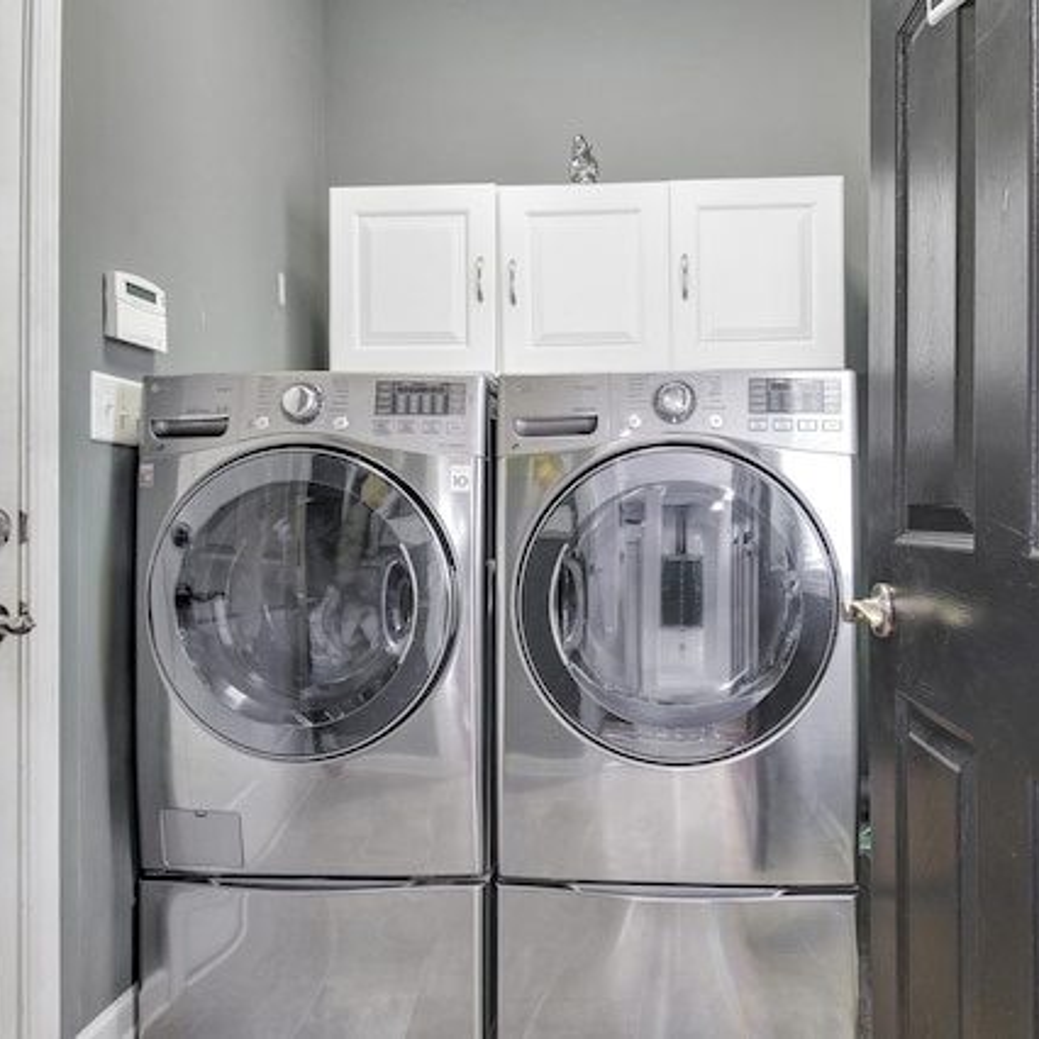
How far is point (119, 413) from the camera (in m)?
1.378
